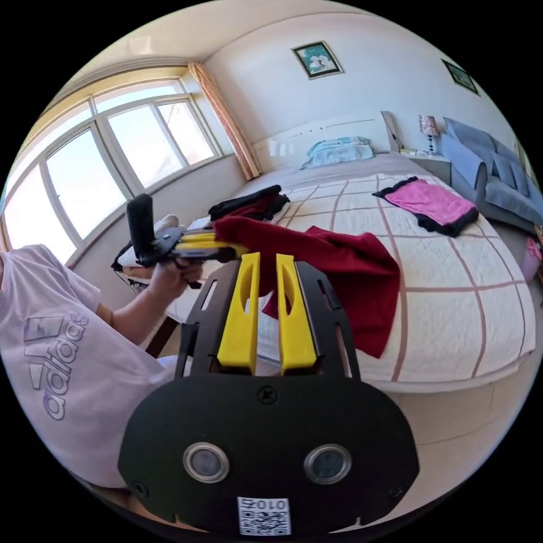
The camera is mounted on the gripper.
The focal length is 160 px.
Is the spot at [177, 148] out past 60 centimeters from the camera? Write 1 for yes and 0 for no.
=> 1
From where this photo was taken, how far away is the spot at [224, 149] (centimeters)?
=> 187.7 centimeters
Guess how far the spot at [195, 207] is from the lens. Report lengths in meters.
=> 1.507 meters
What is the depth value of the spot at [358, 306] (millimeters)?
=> 267 millimeters
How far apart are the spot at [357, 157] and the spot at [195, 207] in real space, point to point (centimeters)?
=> 178.4 centimeters
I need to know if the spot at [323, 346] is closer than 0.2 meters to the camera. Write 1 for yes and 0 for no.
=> 1
